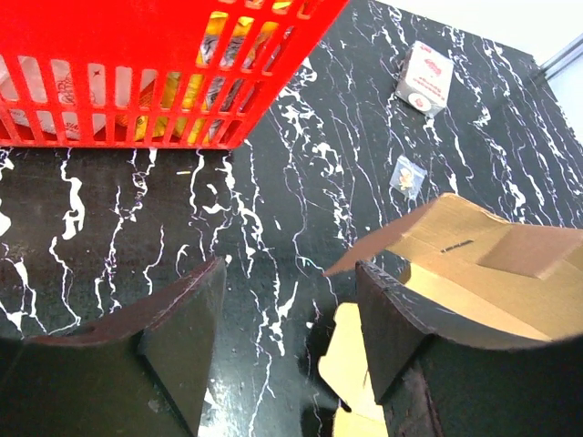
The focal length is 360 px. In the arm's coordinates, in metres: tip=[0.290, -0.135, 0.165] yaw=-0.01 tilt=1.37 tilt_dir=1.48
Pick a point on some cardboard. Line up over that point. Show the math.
Cardboard: pixel (460, 249)
Spot straight below the gripper: (213, 331)
Error right in the picture: about 0.153 m
Error up in the picture: about 0.053 m
Picture right, in the arm's axes = (cos(yaw), sin(yaw)) = (cos(-0.01), sin(-0.01)) = (1.000, -0.010)
Picture up, in the arm's axes = (-sin(yaw), cos(yaw)) = (0.010, 1.000)
Move = error right * picture right + error up * picture up = 0.153 * (1.000, -0.010) + 0.053 * (0.010, 1.000) = (0.154, 0.051) m
New position = tip + move = (0.290, -0.135) + (0.154, 0.051) = (0.444, -0.084) m
Length of the move = sqrt(0.154^2 + 0.051^2) = 0.162 m
Lined up already (within 0.02 m)? 0.162 >= 0.02, so no
